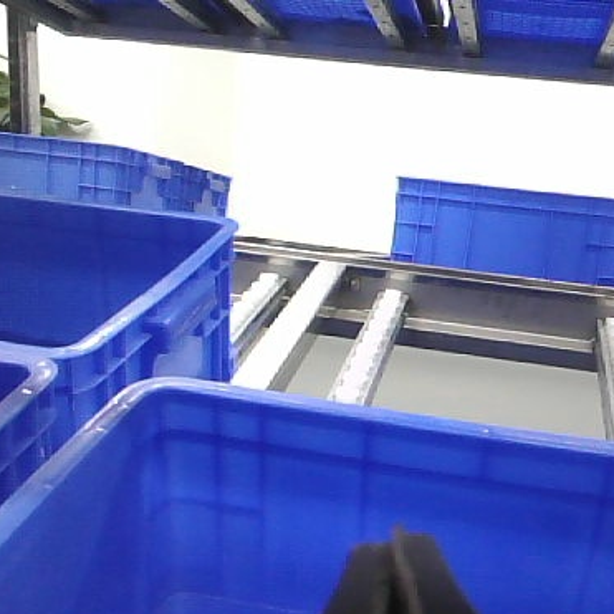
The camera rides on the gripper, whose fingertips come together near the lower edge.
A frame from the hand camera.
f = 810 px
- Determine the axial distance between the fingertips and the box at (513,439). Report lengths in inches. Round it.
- about 13 in
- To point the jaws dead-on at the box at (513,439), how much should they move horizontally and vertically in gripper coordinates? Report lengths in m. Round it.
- right by 0.07 m, down by 0.12 m
